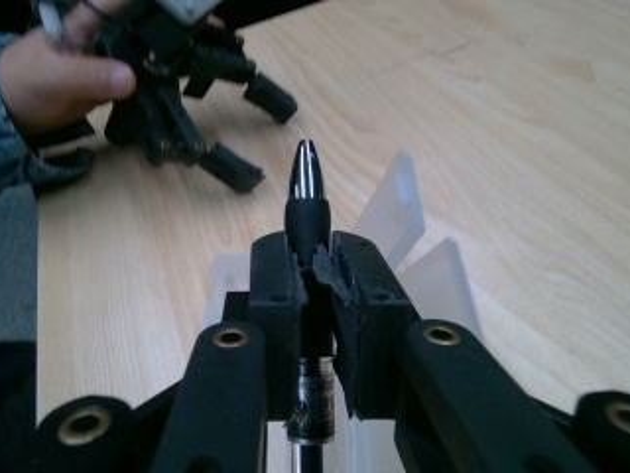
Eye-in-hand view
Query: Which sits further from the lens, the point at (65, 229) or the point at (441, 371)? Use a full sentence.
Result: Out of the point at (441, 371) and the point at (65, 229), the one further from the camera is the point at (65, 229).
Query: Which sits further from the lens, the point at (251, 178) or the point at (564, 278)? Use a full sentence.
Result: Out of the point at (564, 278) and the point at (251, 178), the one further from the camera is the point at (251, 178).
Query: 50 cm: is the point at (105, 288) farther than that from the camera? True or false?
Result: False
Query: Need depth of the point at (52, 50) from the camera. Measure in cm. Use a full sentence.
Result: The distance between the lens and the point at (52, 50) is 24 cm.
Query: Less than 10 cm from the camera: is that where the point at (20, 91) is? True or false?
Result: False
